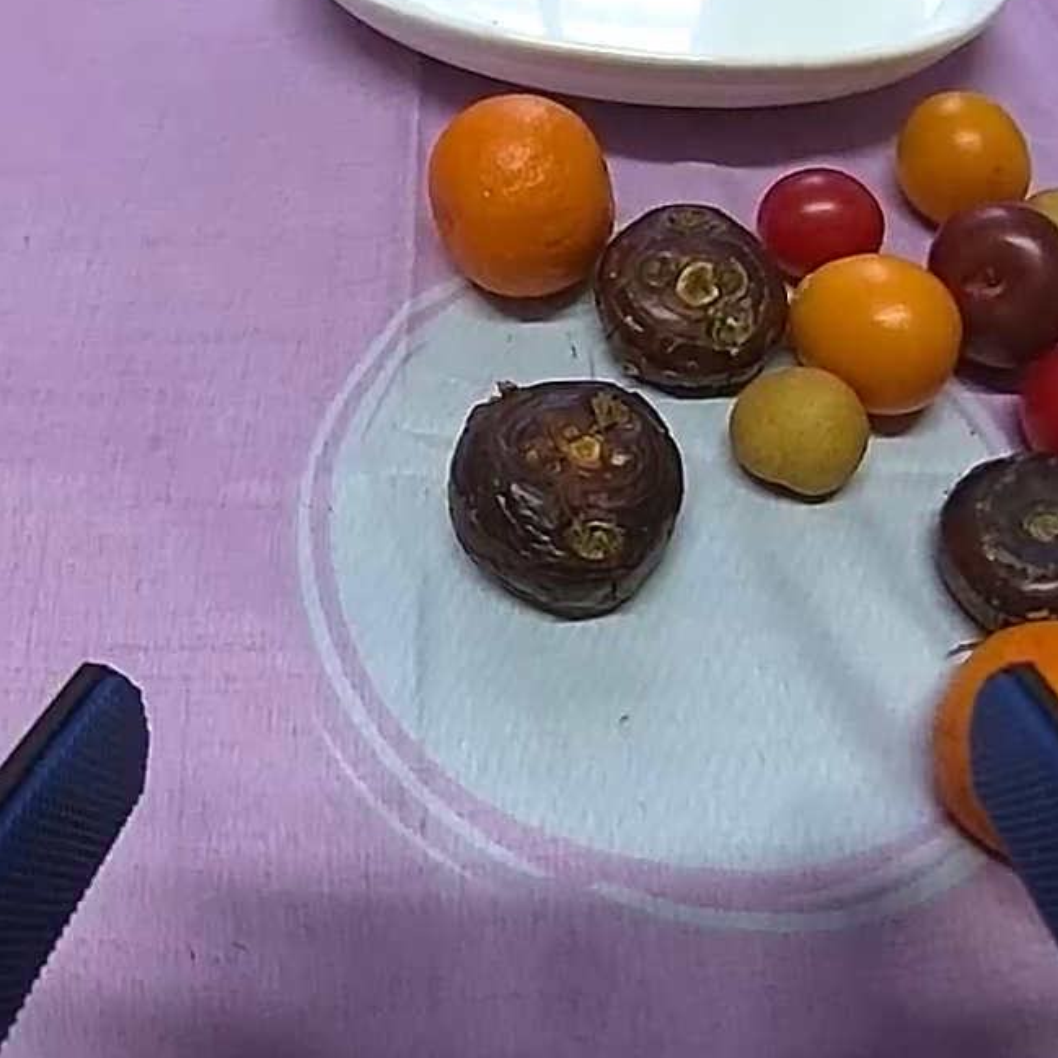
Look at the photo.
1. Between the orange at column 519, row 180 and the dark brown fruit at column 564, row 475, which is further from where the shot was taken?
The orange
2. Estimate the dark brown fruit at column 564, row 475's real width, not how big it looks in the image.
~1.6 in
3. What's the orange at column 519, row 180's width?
~1.5 in
